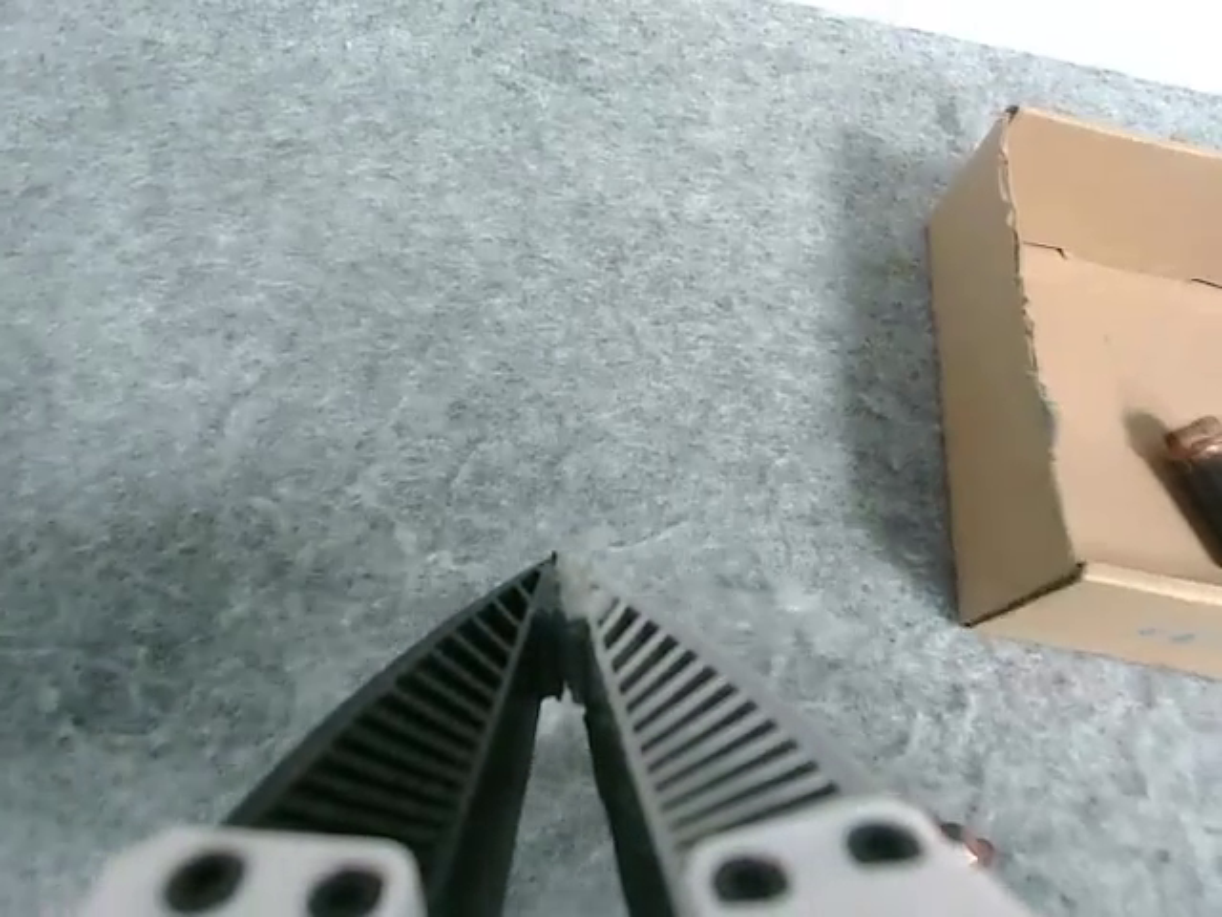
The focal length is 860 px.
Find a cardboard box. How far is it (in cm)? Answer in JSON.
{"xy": [993, 383], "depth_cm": 23.8}
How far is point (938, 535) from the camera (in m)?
0.247
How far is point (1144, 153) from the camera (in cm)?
26.3
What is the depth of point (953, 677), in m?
0.229
